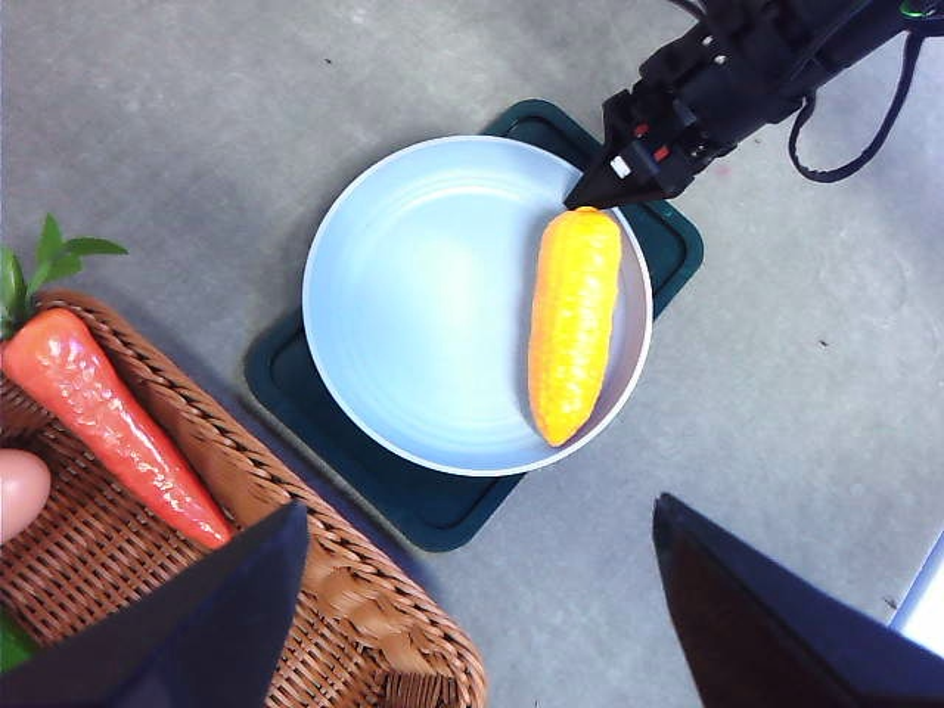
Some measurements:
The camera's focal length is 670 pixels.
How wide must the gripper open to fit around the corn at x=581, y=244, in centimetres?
around 4.6 centimetres
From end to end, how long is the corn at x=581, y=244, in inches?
around 5.7 inches
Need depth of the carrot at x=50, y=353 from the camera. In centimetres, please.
around 29.6 centimetres
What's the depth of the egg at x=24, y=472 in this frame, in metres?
around 0.319 metres
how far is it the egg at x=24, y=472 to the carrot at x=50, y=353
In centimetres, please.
around 6.7 centimetres
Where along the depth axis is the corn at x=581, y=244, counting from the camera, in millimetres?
around 387 millimetres
